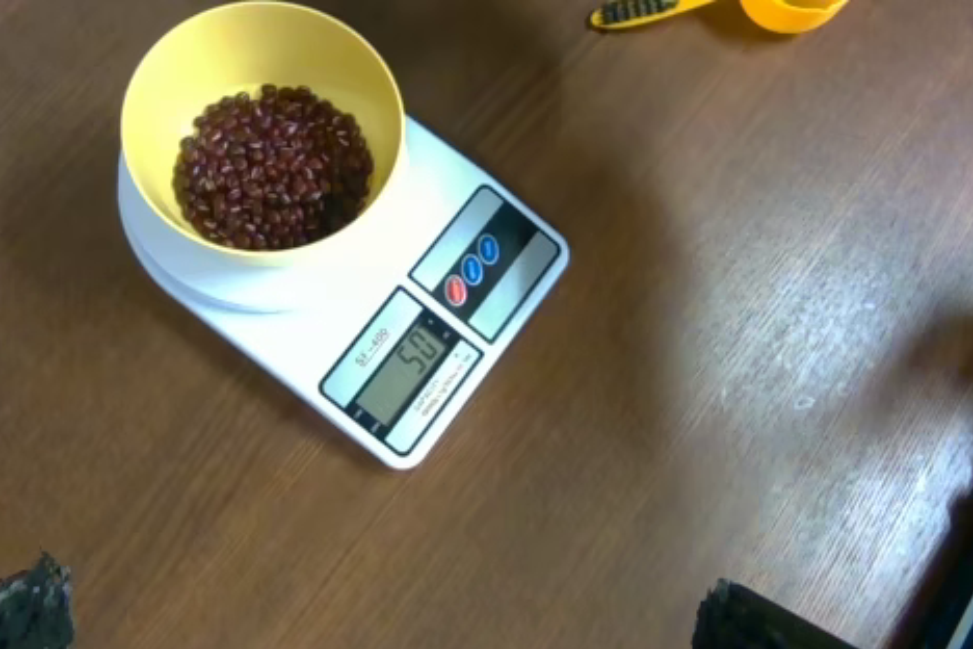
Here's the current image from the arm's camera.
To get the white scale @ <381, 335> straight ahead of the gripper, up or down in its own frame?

You'd move down.

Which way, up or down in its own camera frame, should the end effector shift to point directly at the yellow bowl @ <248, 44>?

In the picture, up.

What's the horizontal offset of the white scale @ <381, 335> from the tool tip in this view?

Around 0.6cm to the left.

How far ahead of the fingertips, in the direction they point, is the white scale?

Close to 24.0cm.

